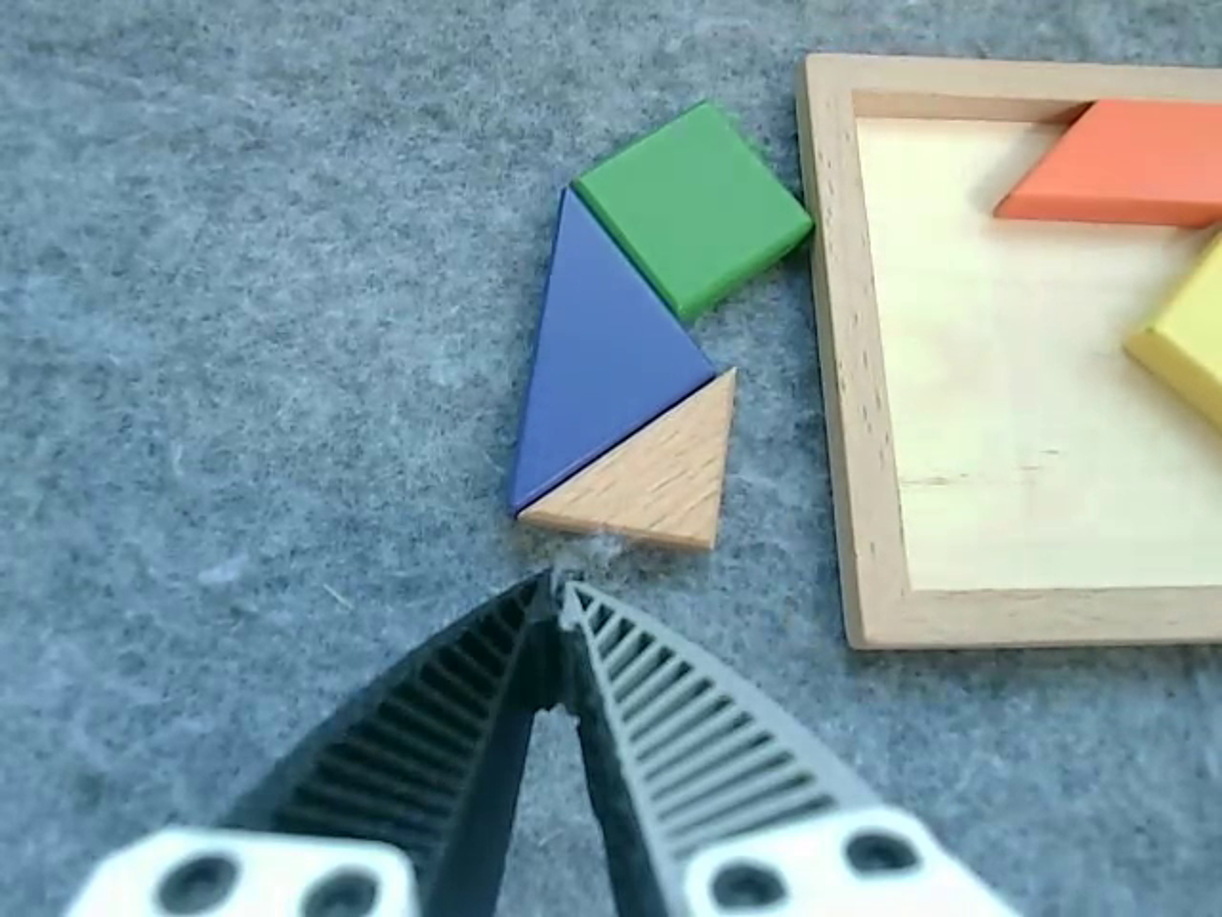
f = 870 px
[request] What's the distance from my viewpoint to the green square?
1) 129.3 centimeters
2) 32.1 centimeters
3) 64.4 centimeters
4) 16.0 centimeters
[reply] 4) 16.0 centimeters
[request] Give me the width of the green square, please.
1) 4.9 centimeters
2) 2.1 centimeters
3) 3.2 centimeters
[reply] 3) 3.2 centimeters
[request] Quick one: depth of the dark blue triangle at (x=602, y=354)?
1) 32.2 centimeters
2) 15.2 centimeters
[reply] 2) 15.2 centimeters
